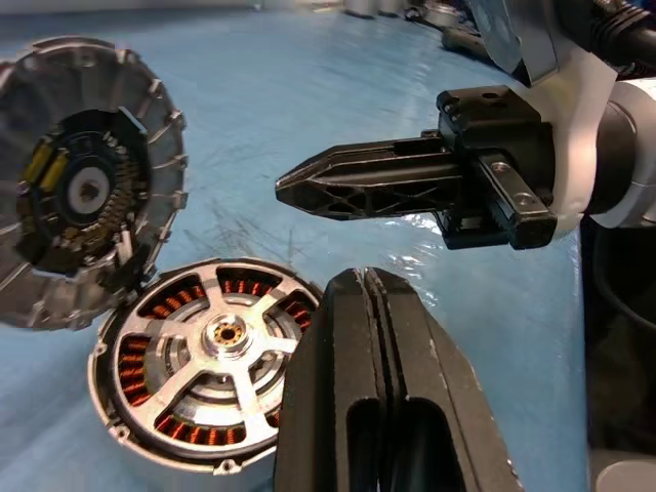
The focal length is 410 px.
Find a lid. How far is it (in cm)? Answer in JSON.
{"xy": [94, 159], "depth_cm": 12.9}
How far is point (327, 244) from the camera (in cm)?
25.6
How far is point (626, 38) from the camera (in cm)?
10.7
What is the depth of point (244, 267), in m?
0.179
